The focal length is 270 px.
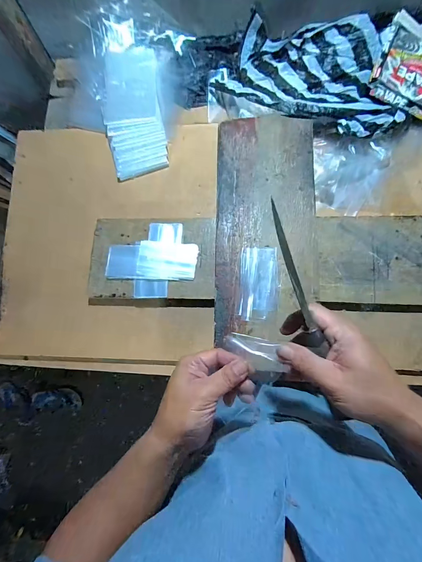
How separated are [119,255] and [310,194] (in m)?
0.382

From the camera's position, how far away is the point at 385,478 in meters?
0.247

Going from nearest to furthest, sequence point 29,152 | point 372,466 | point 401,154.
1. point 372,466
2. point 401,154
3. point 29,152

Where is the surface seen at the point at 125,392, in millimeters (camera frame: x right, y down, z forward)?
(-154, 201, 486)

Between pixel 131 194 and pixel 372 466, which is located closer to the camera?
pixel 372 466

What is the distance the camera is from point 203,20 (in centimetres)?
56.8

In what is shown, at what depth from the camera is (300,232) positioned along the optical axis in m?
0.485

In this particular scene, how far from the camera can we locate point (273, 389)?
461 mm

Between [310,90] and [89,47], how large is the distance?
494 mm

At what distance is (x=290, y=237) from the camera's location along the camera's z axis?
0.483m

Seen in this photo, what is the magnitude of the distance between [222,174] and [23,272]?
0.483 metres

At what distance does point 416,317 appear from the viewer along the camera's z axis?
478 mm

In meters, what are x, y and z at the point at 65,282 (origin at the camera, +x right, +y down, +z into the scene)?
(-0.362, 0.004, 0.668)

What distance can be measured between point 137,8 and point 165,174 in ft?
1.076

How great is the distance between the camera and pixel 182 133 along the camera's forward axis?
591 mm

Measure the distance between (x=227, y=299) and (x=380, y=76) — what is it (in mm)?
512

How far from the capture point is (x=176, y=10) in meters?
0.554

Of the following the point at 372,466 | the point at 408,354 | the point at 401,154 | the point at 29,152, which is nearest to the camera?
the point at 372,466

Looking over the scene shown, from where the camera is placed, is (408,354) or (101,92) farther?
(101,92)

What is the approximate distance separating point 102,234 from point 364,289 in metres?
0.512

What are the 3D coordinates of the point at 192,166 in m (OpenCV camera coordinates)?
(-0.039, -0.246, 0.579)

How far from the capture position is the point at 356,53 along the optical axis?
525 millimetres
